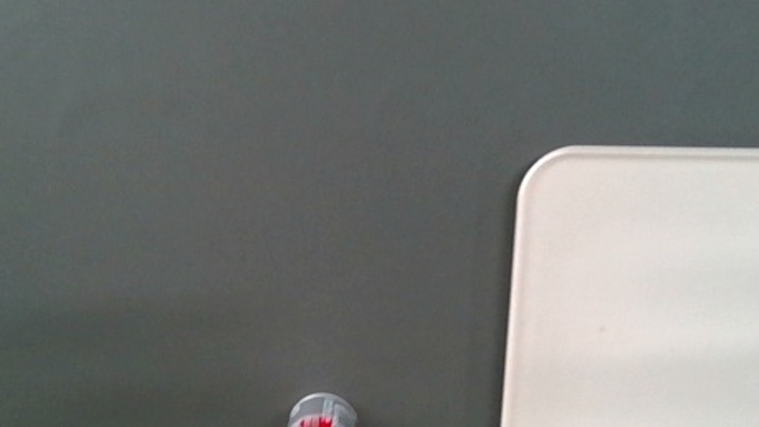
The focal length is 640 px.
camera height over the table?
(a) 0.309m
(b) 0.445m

b

